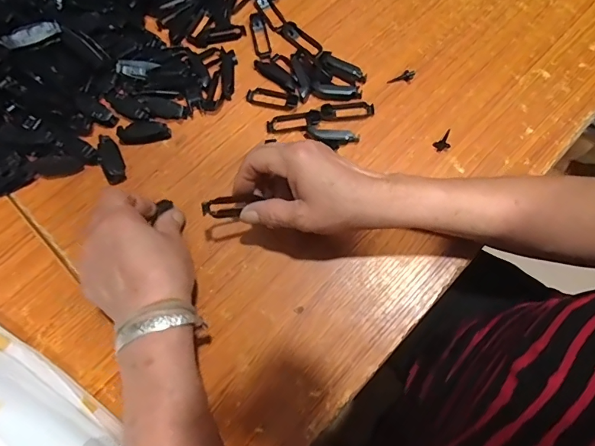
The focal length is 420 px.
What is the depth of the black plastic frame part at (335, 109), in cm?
45.7
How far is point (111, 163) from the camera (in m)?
0.418
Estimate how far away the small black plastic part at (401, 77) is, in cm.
47.6
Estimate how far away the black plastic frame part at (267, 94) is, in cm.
45.9
